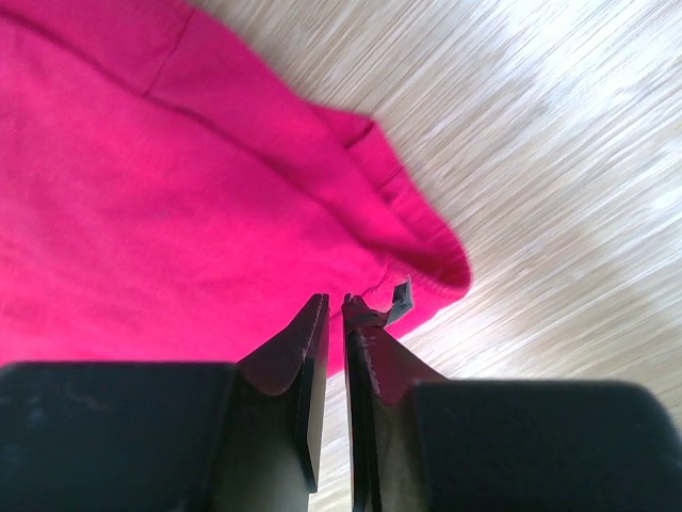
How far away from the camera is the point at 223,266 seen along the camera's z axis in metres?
0.196

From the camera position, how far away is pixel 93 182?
175 millimetres

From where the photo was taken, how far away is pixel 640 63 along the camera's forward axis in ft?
0.492

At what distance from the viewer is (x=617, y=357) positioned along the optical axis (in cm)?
24.1

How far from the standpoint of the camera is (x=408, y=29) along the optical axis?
0.145 metres

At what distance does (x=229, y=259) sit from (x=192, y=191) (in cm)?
3.6

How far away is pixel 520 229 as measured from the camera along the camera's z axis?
0.192 metres

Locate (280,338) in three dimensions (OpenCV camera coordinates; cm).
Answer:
(-1.5, 2.0, 10.1)

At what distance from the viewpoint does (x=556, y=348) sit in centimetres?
23.7

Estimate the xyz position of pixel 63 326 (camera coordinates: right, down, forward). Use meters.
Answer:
(-0.155, 0.040, 0.229)

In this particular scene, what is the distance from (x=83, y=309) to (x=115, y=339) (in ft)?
0.085

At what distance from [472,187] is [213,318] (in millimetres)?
143

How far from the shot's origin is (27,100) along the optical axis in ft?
0.513

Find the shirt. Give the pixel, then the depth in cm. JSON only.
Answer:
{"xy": [159, 192], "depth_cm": 17.6}

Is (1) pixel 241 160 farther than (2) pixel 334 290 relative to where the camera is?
No

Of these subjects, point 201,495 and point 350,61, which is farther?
point 350,61

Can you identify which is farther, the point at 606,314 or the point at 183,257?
the point at 606,314

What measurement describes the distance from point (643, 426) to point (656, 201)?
0.193 meters
